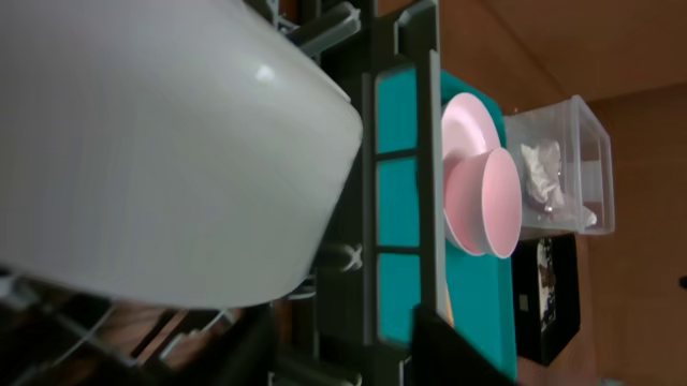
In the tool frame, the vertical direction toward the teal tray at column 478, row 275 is down.
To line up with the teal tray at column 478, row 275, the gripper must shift right.
